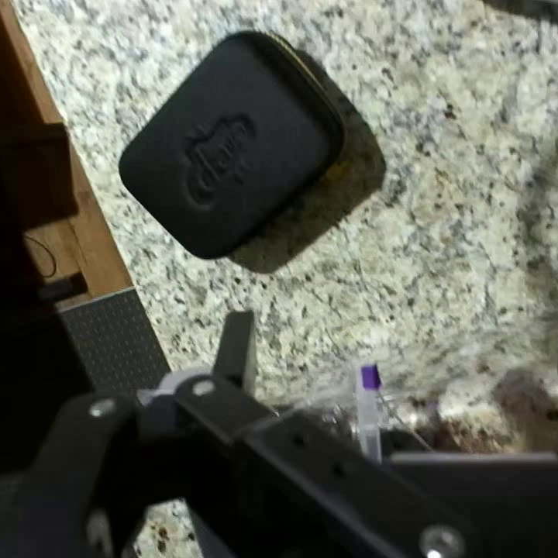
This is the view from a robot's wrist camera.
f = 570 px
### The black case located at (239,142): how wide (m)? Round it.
0.11

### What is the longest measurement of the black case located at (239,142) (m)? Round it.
0.15

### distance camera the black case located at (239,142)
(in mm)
394

